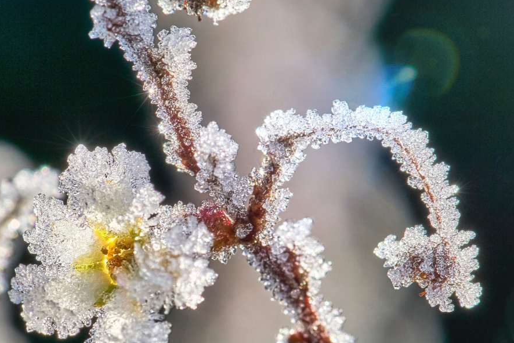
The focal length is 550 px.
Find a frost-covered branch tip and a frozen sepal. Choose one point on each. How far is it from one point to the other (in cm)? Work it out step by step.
Frost-covered branch tip: pixel (422, 172), depth ≈ 3.8 cm
Frozen sepal: pixel (55, 299), depth ≈ 3.7 cm
Offset across the image ≈ 2.7 cm
Depth offset = 3.8 - 3.7 = 0.1 cm
Total distance = √(offset across the image² + depth offset²) = √(2.7² + 0.1²) = 2.7 cm
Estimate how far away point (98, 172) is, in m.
0.038
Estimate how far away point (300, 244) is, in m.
0.031
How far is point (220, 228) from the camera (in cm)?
3.5
